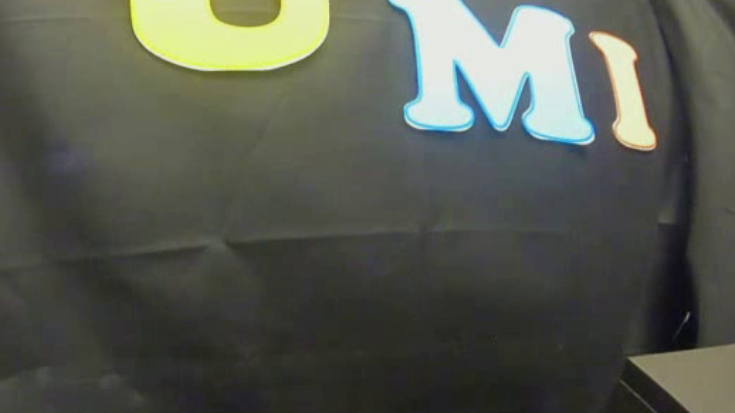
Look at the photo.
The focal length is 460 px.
Question: distance pixel 186,405 and pixel 175,21
Give it in inches.
Answer: 22.0 inches

Question: distance from camera to pixel 186,405 in inches?
Answer: 20.0 inches

Question: Does pixel 175,21 or pixel 424,399 sit farther from the camera?
Answer: Pixel 424,399

Question: Checking: how far is pixel 356,0 from my camera right now in inches?
Answer: 23.2 inches

Question: what depth is pixel 37,159 at
Give it in inches.
Answer: 16.7 inches

Question: I want to know how far pixel 104,6 is from the camera. Give it in inches.
Answer: 17.9 inches

Question: distance from pixel 104,6 to pixel 37,159 in inches?
Answer: 9.2 inches

